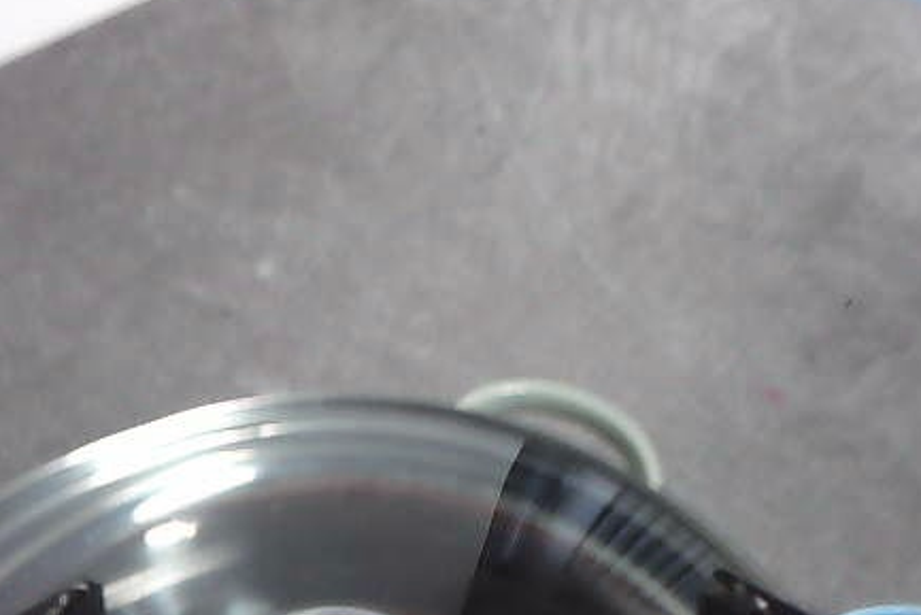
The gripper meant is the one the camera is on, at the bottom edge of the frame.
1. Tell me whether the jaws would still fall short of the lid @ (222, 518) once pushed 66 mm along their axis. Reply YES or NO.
YES
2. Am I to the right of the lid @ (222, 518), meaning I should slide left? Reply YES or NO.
YES
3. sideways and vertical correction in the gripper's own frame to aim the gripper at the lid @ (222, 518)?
left by 49 mm, down by 47 mm
